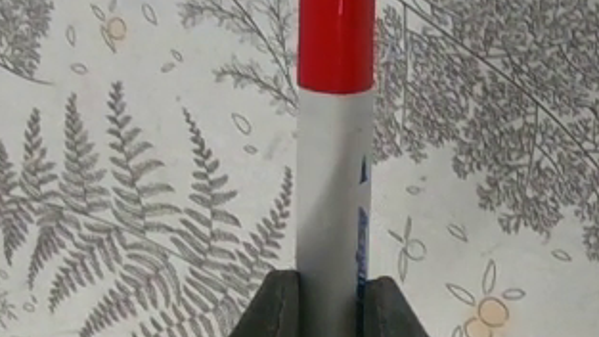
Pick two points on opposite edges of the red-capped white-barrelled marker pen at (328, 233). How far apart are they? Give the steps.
True size ≈ 1.2 cm
Opposite edges: (298, 233), (367, 234)
Apparent size = sqrt((367 - 298)^2 + (234 - 233)^2) = 69 px
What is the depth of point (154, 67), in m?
0.291
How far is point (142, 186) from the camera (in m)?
0.298
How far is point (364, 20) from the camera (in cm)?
12.9
